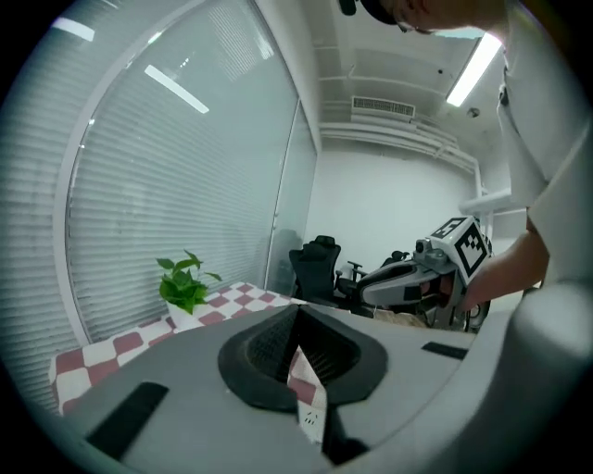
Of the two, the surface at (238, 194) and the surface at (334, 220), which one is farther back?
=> The surface at (334, 220).
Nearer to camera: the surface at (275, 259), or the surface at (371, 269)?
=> The surface at (275, 259).
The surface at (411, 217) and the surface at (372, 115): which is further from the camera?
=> The surface at (411, 217).
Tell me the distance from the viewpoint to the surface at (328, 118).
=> 6.3 feet.
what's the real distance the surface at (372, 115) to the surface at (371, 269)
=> 7.8 feet.
